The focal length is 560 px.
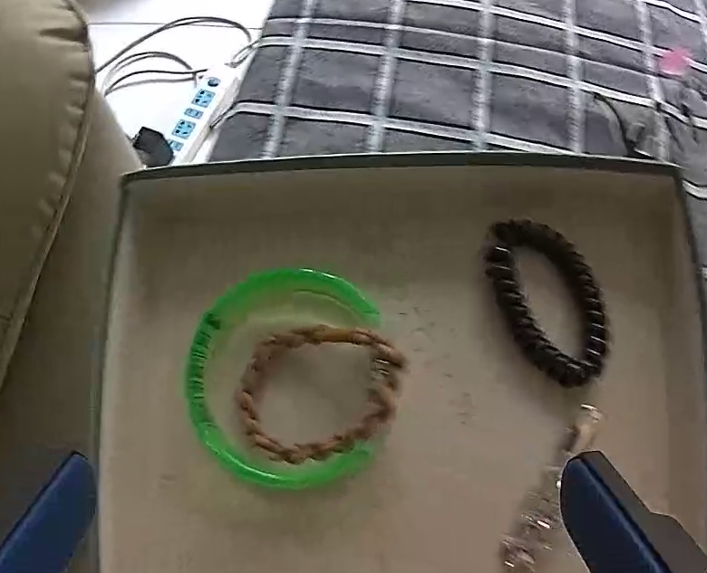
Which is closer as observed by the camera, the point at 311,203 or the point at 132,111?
the point at 311,203

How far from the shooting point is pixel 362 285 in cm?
20.4

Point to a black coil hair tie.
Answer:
[546, 311]

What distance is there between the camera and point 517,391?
7.58 inches

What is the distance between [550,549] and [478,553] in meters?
0.027

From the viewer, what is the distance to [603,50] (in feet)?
0.783

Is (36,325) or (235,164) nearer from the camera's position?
(235,164)

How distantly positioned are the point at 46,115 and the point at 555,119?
12.77 inches

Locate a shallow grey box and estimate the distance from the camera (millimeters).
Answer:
(687,252), 178 millimeters

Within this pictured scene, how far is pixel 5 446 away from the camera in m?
0.426

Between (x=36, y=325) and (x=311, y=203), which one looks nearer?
(x=311, y=203)

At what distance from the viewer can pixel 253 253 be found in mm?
208

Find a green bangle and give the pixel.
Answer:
(219, 400)

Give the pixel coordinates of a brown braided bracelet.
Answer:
(320,389)

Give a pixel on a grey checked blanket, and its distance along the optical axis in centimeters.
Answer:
(501, 37), 24.1 centimeters

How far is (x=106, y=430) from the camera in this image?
0.172 meters

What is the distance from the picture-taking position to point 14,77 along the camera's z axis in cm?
32.0

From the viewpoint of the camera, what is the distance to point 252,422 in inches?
7.46

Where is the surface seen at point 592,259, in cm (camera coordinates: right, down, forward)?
(9.3, -1.1, 20.3)

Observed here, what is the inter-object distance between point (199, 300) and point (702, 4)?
0.316m

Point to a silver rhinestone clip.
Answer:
[535,522]

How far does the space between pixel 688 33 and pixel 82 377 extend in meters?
0.589

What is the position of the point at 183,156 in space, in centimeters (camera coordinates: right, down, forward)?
(-26.8, -20.8, 84.2)
